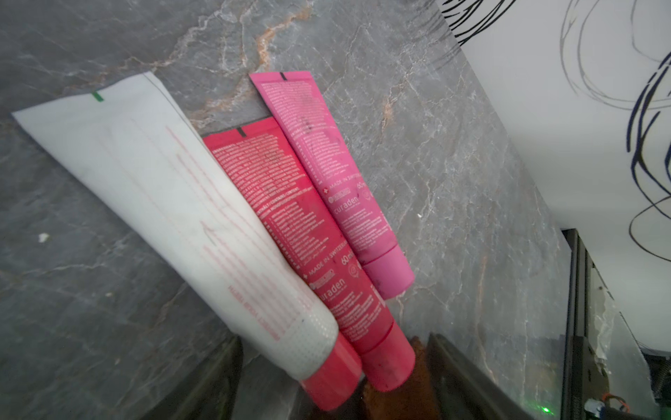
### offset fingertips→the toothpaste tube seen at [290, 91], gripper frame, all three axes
28mm left, 84mm up, 105mm forward

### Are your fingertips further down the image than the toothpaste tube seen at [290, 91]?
yes

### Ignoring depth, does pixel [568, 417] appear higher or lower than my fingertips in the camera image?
lower

